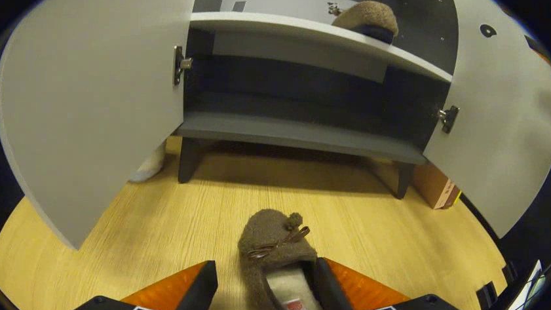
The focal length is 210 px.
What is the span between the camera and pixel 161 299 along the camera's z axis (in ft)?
0.244

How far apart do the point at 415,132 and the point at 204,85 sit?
0.574 metres

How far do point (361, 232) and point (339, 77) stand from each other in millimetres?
484

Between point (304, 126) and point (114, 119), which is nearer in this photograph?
point (114, 119)

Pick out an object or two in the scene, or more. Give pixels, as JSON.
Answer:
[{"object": "floor", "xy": [224, 290]}]

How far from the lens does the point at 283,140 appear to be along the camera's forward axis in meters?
0.326

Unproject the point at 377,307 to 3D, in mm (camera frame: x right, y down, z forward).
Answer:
(52, 83, 68)

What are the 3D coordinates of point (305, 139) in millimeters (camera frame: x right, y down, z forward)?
(48, -29, 331)

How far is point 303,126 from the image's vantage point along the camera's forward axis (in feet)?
1.252

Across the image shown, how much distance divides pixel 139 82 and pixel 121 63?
0.131 feet

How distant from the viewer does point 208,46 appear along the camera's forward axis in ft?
1.395

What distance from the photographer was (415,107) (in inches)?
16.49

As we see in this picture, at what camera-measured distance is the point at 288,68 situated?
55.2cm

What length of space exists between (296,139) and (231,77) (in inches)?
14.28

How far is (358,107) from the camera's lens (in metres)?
0.625

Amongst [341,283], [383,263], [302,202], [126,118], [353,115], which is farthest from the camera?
[353,115]

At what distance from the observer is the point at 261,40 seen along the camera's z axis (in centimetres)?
48.4

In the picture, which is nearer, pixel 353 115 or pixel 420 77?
pixel 420 77
